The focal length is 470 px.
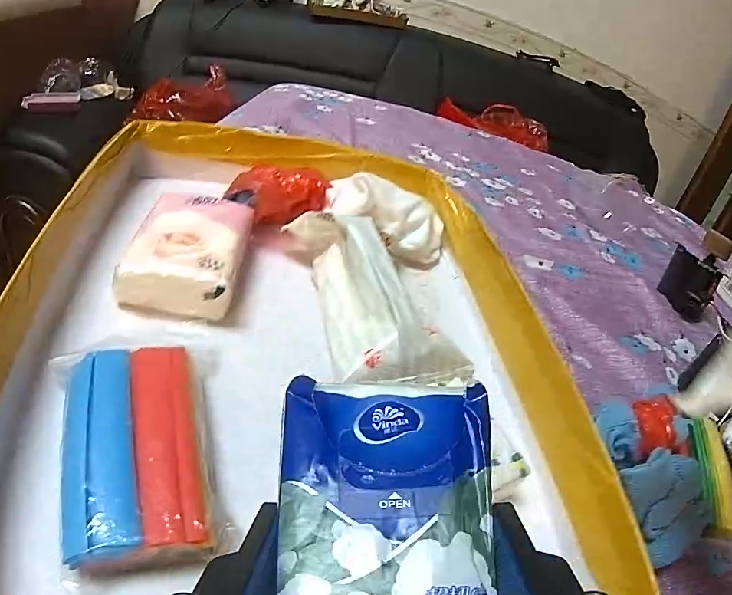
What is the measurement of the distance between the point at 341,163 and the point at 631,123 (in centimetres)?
161.6

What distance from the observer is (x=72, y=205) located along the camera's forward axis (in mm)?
196

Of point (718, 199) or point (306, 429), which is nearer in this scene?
point (306, 429)

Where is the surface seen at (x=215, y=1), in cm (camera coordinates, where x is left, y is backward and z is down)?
(49.2, -128.2, -100.6)

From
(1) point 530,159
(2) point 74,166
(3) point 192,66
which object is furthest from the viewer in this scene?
(3) point 192,66

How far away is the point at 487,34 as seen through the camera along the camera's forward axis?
59.14 inches

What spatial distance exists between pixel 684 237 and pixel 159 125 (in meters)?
0.729

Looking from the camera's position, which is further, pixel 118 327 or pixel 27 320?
pixel 118 327

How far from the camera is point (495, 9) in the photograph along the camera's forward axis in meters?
1.447

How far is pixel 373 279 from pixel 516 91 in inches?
57.70

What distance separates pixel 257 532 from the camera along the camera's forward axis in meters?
0.095

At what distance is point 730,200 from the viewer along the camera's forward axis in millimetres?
1318

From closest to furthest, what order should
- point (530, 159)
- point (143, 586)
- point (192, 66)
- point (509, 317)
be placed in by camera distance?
point (143, 586) < point (509, 317) < point (530, 159) < point (192, 66)

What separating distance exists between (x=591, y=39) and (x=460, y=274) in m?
1.733

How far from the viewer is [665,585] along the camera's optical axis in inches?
6.31

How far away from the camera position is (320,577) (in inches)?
3.47

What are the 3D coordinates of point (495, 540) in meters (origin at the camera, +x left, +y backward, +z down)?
(-0.030, -0.095, 0.056)

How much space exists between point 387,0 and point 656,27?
1.052 meters

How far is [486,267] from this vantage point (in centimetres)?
27.4

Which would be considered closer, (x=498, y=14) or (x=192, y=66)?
(x=192, y=66)

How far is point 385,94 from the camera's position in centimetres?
138.4

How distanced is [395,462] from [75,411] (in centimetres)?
11.2

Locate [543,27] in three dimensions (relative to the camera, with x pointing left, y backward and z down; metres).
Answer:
(-0.629, -1.470, -1.044)
